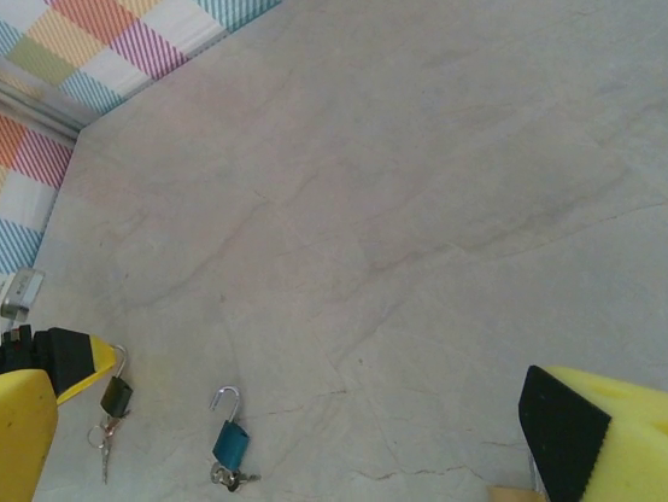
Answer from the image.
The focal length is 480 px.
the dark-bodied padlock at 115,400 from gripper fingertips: 0.42 m
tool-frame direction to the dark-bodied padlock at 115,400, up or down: down
